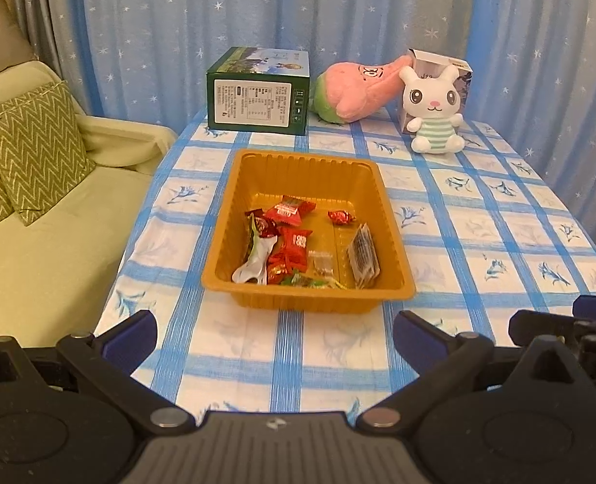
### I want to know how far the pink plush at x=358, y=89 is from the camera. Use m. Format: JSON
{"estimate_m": 0.720}

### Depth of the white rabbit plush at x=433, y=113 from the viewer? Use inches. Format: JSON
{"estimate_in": 26.2}

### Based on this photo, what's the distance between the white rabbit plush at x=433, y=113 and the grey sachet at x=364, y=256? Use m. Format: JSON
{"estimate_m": 0.416}

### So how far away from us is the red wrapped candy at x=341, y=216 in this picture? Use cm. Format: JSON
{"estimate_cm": 51.3}

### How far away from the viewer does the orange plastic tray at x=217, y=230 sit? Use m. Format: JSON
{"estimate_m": 0.398}

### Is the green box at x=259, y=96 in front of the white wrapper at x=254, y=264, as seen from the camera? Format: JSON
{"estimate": false}

